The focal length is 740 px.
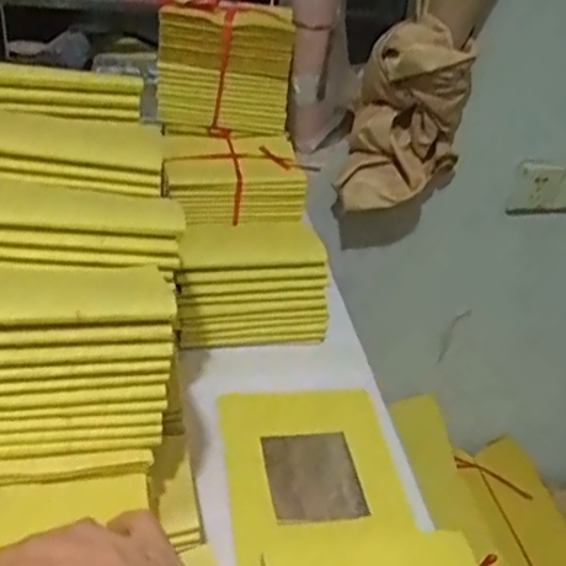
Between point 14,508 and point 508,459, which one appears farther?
point 508,459

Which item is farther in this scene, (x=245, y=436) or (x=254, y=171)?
(x=254, y=171)

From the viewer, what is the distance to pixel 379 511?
645 millimetres

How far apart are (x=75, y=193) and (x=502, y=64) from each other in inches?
26.83

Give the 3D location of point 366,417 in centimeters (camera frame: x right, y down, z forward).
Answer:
(8.4, 13.6, 73.9)

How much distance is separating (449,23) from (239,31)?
298 millimetres

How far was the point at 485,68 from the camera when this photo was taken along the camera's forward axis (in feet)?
3.565

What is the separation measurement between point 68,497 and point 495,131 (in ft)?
2.979

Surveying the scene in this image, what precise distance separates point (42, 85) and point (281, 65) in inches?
11.49

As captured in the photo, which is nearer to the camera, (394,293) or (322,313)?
(322,313)

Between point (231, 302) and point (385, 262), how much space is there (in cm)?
76.8

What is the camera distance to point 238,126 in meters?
0.958

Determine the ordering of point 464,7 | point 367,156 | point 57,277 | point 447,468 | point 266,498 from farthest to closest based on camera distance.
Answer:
point 447,468 > point 367,156 > point 464,7 > point 266,498 > point 57,277

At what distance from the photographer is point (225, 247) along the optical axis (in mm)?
875

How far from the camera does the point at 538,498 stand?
144.7 cm

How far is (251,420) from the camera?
28.35 inches

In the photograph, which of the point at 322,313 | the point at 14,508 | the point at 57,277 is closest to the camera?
the point at 14,508

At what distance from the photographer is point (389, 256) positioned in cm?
150.6

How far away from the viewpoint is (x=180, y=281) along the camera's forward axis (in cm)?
79.5

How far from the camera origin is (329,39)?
1026mm

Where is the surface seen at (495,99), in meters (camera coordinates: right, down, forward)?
(0.314, -0.272, 1.095)

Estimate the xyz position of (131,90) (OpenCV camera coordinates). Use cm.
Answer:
(-15.7, -19.9, 78.2)

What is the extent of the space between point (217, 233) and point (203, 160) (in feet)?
0.287
